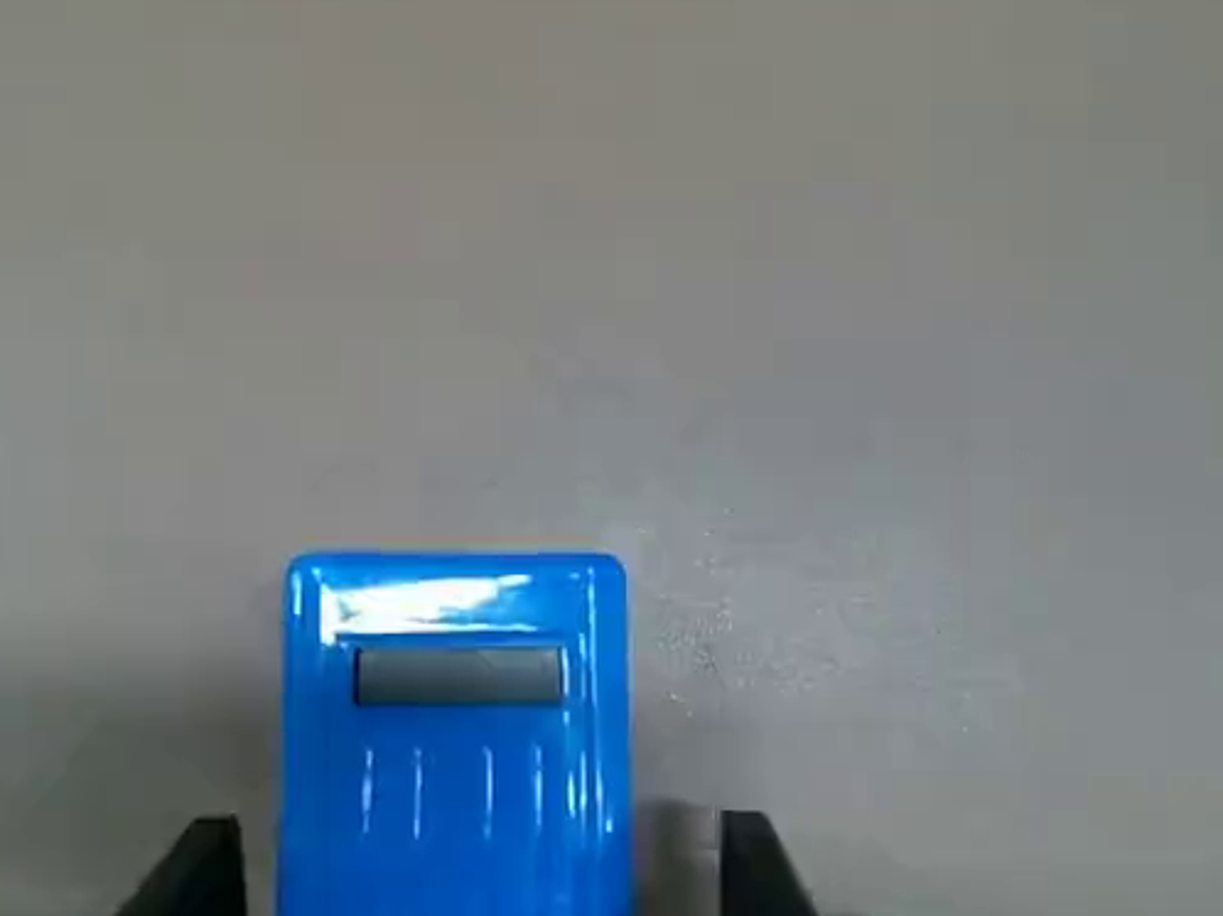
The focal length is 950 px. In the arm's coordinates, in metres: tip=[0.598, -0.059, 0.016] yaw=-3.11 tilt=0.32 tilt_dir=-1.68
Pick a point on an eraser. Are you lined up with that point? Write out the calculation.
Eraser: at (455, 720)
Spot straight below the gripper: (488, 833)
Offset right in the image ≈ -0.004 m
Offset up in the image ≈ 0.019 m
Image right, in the arm's axes = (cos(yaw), sin(yaw)) = (cos(-3.11), sin(-3.11)) = (-1.000, -0.032)
Image up, in the arm's axes = (-sin(yaw), cos(yaw)) = (0.032, -1.000)
Move = offset right · image right + offset up · image up = -0.004 · (-1.000, -0.032) + 0.019 · (0.032, -1.000) = (0.005, -0.019) m
New position = tip + move = (0.598, -0.059) + (0.005, -0.019) = (0.603, -0.078) m
Distance to move = √(0.005² + (-0.019)²) = 0.01965 m
Lined up (within 0.02 m)? 0.01965 < 0.02, so yes
